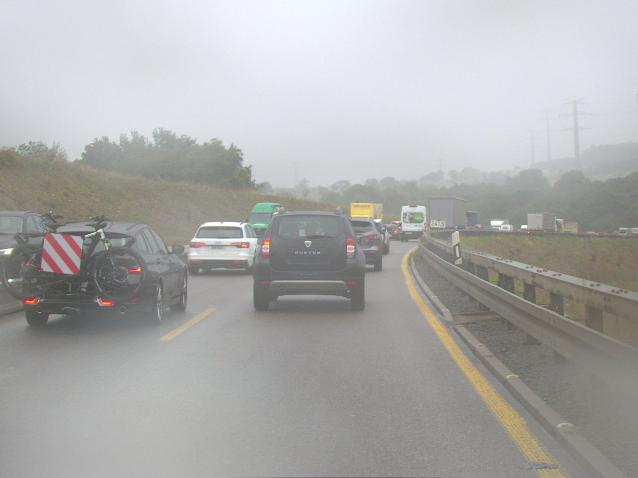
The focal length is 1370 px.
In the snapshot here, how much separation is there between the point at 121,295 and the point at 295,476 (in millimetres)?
9454

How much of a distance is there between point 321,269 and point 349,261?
1.49 ft

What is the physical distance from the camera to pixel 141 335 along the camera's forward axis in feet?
56.2

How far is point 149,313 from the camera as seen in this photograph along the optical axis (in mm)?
17488

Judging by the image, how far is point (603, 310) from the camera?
10.6 metres

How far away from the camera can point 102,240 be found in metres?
17.2

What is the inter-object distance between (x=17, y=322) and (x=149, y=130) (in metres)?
2.87

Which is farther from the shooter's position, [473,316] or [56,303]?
[473,316]

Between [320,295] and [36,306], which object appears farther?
[320,295]

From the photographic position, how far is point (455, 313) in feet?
67.8

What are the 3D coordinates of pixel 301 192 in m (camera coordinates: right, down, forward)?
(-0.27, -0.72, 21.17)

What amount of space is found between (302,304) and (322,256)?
81 cm

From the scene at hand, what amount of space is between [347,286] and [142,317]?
183 inches

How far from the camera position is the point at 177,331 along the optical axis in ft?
56.4

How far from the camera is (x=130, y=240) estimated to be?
678 inches

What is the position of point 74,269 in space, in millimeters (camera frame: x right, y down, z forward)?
(-3040, 371, 17009)

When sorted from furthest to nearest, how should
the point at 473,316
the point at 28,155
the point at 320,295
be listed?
the point at 320,295
the point at 473,316
the point at 28,155

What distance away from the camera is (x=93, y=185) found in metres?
17.1

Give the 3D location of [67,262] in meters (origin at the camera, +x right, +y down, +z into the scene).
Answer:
(-3.13, 0.29, 17.06)

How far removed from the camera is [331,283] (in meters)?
21.1

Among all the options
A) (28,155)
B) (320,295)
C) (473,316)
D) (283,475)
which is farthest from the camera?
(320,295)

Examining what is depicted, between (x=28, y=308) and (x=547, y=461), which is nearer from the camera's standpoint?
(x=547, y=461)

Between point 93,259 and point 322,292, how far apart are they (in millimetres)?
4995
